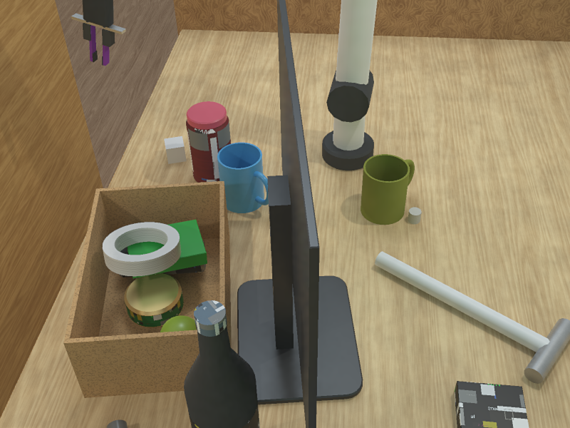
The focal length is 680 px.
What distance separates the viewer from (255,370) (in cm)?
94.3

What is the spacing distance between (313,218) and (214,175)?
0.71 m

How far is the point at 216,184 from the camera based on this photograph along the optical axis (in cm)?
107.3

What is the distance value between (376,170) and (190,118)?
1.089 ft

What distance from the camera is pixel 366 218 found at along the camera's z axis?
1.18 meters

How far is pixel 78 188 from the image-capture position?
76.46 inches

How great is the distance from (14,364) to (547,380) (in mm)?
1222

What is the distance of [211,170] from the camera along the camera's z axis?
122.6 centimetres

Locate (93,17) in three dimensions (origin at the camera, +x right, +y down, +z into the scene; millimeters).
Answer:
(-341, -350, 1219)

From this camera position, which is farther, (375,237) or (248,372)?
(375,237)

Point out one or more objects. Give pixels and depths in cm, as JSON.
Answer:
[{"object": "mug", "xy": [243, 180], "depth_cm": 115.1}, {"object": "jar", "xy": [206, 138], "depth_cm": 117.9}, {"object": "cap", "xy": [414, 215], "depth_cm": 115.8}]

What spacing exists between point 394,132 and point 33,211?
902mm

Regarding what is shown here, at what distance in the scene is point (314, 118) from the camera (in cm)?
141.5

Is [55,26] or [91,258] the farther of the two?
[55,26]

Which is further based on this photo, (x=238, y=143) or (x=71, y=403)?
(x=238, y=143)

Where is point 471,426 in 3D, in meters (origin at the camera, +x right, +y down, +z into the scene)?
(0.233, 0.266, 0.855)

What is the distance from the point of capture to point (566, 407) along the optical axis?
902 millimetres

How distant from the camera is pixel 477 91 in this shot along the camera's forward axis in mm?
1479
